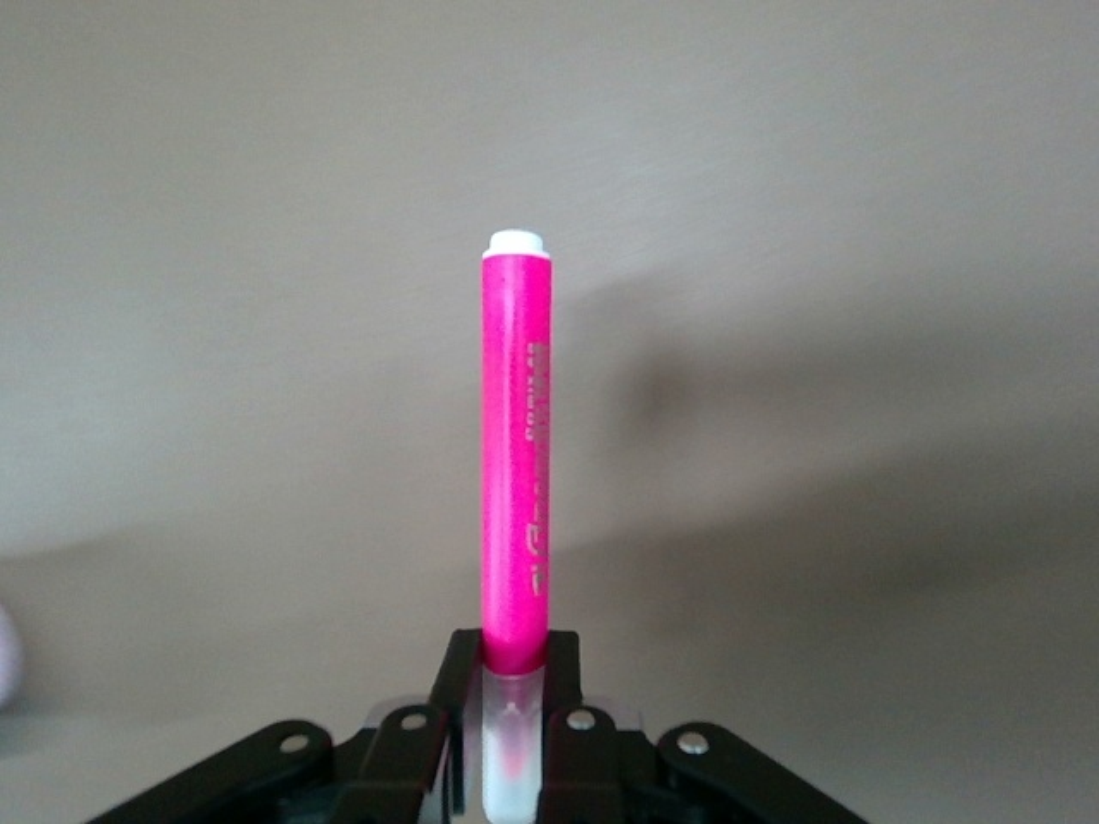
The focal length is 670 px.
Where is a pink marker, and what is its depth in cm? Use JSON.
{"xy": [517, 270], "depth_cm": 13.2}
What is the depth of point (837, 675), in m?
0.236
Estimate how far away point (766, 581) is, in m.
0.233
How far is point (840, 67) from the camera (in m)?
0.191
